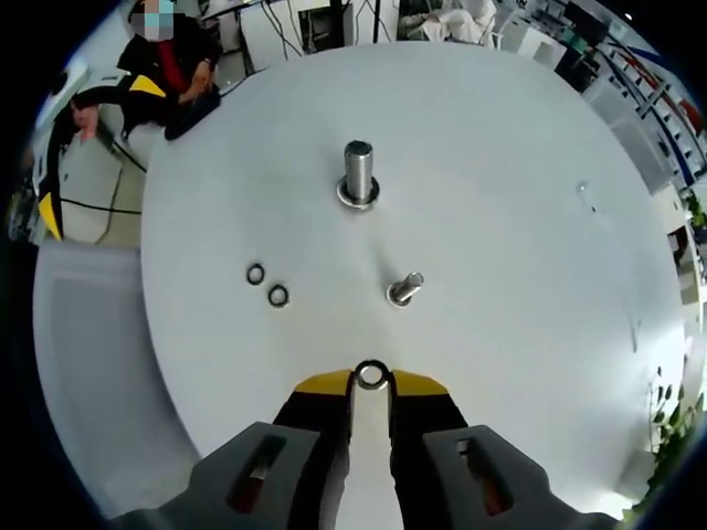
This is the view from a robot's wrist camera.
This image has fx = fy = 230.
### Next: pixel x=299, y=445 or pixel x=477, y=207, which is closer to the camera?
pixel x=299, y=445

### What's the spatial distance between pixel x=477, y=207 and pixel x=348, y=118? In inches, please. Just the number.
7.0

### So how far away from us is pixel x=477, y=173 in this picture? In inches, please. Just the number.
8.6

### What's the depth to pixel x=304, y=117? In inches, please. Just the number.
9.4

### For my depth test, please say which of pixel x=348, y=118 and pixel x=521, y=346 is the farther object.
pixel x=348, y=118

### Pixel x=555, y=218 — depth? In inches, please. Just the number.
8.2

